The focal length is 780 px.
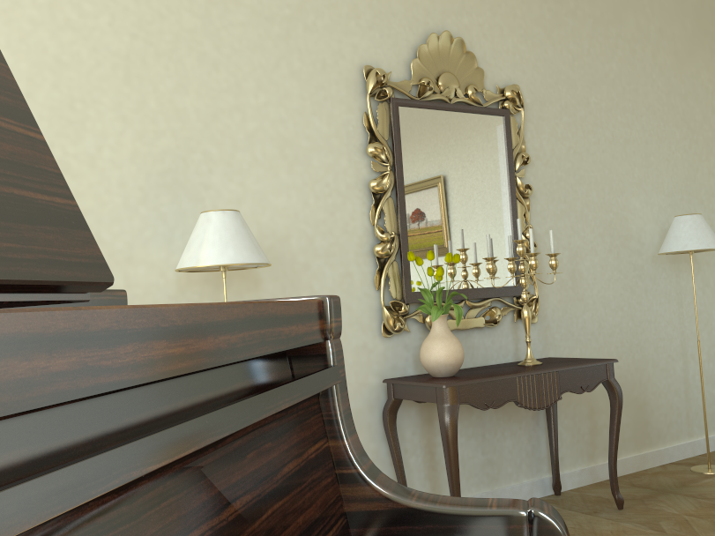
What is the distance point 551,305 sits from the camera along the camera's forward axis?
454cm

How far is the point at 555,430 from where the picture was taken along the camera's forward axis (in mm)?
4341

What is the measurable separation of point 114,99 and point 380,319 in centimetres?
161

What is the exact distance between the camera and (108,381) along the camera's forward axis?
0.43 m

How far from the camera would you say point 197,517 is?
1.78 feet

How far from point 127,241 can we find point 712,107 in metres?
4.30

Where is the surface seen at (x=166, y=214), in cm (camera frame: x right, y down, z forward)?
(-82, -23, 334)

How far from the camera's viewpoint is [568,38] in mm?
4787

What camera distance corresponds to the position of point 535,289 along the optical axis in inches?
174

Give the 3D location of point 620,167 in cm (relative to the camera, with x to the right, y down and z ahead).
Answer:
(167, -63, 496)

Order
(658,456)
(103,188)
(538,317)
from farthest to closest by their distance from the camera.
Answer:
(658,456) > (538,317) > (103,188)

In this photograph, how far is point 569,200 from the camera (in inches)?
184

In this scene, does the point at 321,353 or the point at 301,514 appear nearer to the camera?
the point at 301,514

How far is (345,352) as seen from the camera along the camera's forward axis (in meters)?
3.76

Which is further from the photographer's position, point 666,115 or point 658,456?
point 666,115

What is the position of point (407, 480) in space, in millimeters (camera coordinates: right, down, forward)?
(252, 1061, 3902)

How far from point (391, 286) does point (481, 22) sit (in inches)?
64.9

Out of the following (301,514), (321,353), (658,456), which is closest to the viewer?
(301,514)

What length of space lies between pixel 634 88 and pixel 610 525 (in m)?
2.82

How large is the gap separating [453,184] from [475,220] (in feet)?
0.77

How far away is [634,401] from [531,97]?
1984 millimetres

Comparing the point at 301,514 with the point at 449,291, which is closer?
the point at 301,514

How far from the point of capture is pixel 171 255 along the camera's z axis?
10.9 ft
